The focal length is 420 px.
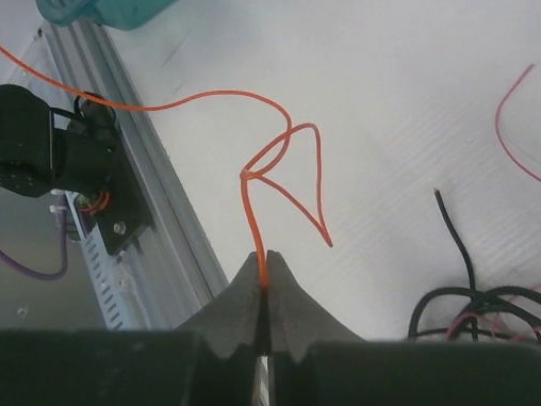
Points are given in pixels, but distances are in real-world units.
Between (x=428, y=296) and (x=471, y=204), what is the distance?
0.06 metres

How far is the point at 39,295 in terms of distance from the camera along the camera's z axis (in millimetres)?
519

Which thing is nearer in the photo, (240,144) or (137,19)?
(240,144)

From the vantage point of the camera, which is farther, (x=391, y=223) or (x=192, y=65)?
(x=192, y=65)

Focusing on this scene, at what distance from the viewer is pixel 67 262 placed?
0.49 metres

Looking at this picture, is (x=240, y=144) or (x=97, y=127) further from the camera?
(x=97, y=127)

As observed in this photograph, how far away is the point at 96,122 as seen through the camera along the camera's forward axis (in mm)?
484

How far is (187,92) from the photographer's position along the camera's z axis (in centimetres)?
41.9

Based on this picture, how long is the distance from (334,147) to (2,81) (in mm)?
606

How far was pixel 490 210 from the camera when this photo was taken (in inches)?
9.85

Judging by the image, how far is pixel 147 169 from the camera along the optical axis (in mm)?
433

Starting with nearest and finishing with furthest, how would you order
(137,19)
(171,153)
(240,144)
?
1. (240,144)
2. (171,153)
3. (137,19)

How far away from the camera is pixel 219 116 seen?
0.39 meters

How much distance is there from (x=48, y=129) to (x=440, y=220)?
0.34 m

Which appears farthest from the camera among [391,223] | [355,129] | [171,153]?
[171,153]

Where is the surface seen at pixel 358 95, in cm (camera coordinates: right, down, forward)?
(6.5, -8.0, 31.2)

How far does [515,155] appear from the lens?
0.811 ft

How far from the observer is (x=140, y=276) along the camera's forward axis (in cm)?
41.6

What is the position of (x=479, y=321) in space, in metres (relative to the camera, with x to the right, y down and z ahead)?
(0.122, 0.069, 0.240)

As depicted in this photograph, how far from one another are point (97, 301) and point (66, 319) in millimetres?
64

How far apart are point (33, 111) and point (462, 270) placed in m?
0.37

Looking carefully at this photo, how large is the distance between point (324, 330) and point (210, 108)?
0.34 metres

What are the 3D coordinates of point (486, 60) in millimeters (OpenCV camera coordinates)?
(136, -90, 265)
